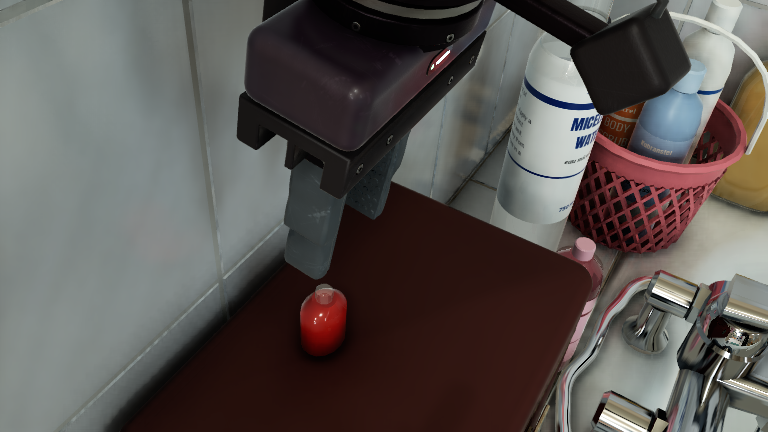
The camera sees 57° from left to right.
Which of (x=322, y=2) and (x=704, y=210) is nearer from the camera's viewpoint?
(x=322, y=2)

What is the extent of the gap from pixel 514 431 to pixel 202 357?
0.178 metres

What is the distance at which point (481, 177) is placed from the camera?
830 millimetres

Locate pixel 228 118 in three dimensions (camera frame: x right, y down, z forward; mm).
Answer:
(-79, -49, 360)

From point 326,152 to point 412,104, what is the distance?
0.045 m

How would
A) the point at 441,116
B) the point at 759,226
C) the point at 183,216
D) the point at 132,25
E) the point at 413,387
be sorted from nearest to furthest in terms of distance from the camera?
the point at 132,25 < the point at 183,216 < the point at 413,387 < the point at 441,116 < the point at 759,226

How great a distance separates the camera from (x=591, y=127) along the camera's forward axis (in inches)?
22.69

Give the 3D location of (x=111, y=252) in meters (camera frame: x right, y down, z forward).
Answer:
(-0.124, 0.017, 0.322)

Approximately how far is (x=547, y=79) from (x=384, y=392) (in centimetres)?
28.7

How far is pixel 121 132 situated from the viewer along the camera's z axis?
297 millimetres

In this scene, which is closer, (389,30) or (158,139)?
(389,30)

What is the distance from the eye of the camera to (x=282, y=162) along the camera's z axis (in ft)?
1.400

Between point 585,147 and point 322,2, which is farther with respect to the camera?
point 585,147

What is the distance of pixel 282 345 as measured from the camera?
41.2 cm

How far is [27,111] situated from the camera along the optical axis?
25.1cm

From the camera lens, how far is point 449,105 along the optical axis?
0.658 m

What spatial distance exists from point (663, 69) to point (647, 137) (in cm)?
50.3

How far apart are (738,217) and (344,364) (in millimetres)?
595

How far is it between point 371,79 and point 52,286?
0.564 ft

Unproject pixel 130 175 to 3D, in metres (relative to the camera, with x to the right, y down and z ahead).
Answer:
(-0.112, -0.018, 0.312)

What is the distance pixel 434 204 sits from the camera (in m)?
0.512

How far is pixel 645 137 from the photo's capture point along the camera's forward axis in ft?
2.213

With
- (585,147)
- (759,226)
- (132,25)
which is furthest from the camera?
(759,226)
